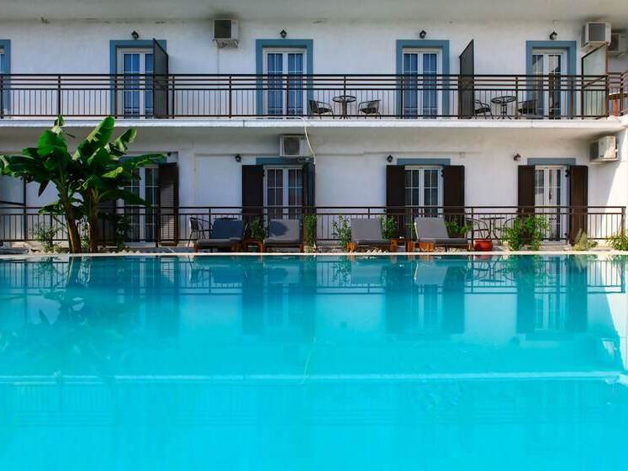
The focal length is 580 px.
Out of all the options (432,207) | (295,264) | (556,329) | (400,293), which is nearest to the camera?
(556,329)

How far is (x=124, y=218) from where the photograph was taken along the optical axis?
583 inches

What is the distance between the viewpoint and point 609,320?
514 centimetres

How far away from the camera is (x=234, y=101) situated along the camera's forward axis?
1559 centimetres

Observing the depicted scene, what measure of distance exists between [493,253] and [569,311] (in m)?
7.68

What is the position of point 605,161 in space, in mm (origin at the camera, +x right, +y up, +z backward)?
(7468, 1904, -14776)

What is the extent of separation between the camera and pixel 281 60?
15952 millimetres

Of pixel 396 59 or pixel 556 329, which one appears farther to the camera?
pixel 396 59

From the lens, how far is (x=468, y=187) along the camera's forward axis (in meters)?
15.7

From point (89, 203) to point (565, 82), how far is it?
40.7 ft

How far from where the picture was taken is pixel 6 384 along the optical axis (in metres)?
3.23

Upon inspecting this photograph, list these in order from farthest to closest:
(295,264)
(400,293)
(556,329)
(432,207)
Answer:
(432,207)
(295,264)
(400,293)
(556,329)

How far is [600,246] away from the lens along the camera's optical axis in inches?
589

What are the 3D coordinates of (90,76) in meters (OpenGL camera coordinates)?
(-5.91, 4.19, -15.55)

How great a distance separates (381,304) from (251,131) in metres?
9.44

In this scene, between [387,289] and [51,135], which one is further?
[51,135]

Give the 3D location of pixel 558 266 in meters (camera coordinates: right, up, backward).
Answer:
(4.41, -0.55, -10.43)

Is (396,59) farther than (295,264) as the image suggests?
Yes

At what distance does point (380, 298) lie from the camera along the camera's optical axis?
670cm

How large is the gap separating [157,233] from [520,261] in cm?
900

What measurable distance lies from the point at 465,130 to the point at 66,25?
10968 millimetres

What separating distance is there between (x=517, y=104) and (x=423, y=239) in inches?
178

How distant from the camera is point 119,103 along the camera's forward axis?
15.8 m
